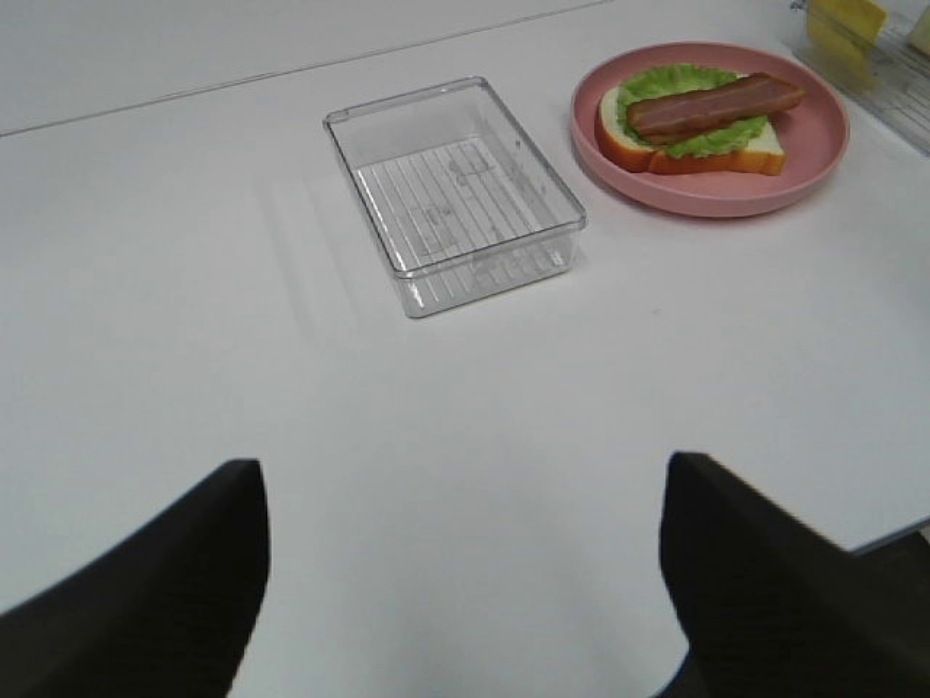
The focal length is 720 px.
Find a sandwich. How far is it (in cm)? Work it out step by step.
Position in the image: (679, 117)
Edges: (597, 119), (767, 119)
Size in pixels = 767 - 597 = 170 px
True size: about 12.8 cm
Distance from the camera = focal length * true size / size in pixels = 720 * 12.8 / 170 = 54.2 cm
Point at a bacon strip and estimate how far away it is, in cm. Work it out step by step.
Position in the image: (753, 95)
Edges: (631, 126), (797, 85)
Size in pixels = sqrt((797 - 631)^2 + (126 - 85)^2) = 171 px
True size: about 13.6 cm
Distance from the camera = focal length * true size / size in pixels = 720 * 13.6 / 171 = 57.3 cm
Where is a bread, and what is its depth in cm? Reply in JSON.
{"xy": [763, 156], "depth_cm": 54.0}
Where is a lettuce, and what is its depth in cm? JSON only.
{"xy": [673, 79], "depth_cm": 59.6}
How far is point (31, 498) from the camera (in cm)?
39.9
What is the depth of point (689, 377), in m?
0.435
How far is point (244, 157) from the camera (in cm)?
60.0
